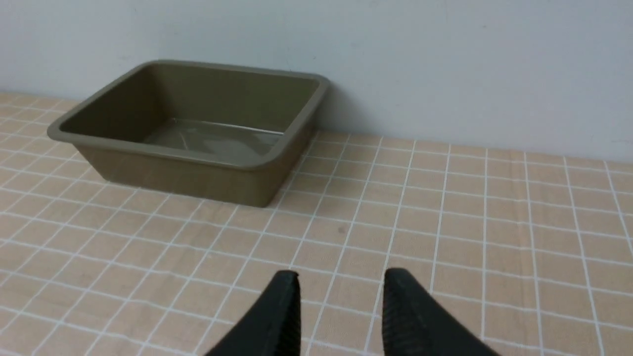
Where along the depth axis is pixel x=509, y=224, counting from the camera? A rough figure will do.
Answer:
Roughly 503 mm.
From pixel x=280, y=73, how far is pixel x=398, y=276? A rough figure will do.
Answer:
Roughly 557 mm.
What's the range from the camera to pixel x=218, y=215? A rough figure will do.
Answer:
Roughly 542 mm.
Taking depth into account, what's the distance between pixel x=379, y=155 and pixel x=120, y=27? A rough figure will do.
Answer:
Roughly 427 mm.
Which is farther out, pixel x=379, y=155 or pixel x=192, y=279?
Answer:
Pixel x=379, y=155.
